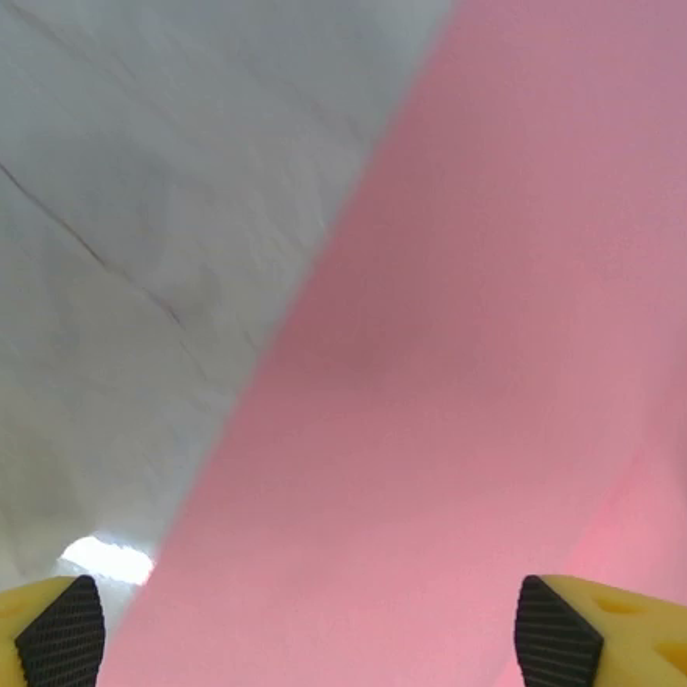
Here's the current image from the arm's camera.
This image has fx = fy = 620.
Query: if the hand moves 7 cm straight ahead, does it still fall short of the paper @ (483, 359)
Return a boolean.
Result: false
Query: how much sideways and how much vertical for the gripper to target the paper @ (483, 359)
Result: right: 3.7 cm, up: 2.0 cm
